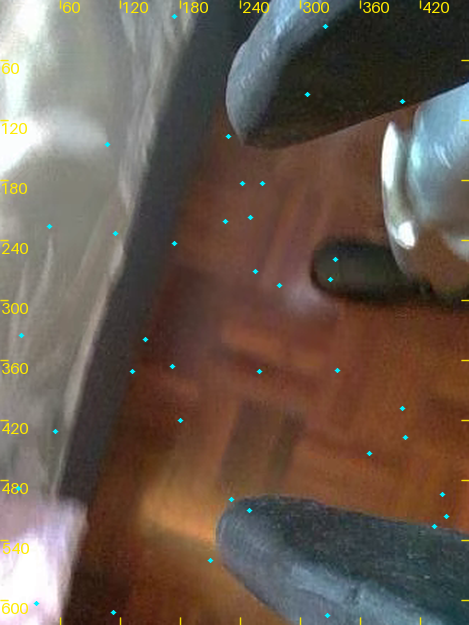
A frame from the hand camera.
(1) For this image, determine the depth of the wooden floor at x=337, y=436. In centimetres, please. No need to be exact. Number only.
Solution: 69
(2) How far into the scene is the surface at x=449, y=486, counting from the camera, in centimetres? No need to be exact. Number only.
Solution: 67
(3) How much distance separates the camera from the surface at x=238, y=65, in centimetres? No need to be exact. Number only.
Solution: 9
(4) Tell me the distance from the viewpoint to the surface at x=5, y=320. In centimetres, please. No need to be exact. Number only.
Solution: 30
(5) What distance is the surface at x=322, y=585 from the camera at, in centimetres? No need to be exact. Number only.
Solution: 6
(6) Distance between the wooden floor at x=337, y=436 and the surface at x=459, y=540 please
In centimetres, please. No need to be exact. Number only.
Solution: 63
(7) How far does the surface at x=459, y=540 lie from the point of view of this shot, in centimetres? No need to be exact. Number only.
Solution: 8
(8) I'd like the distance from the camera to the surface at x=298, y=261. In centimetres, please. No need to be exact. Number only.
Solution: 71
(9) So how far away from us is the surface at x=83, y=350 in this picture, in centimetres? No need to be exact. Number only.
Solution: 35
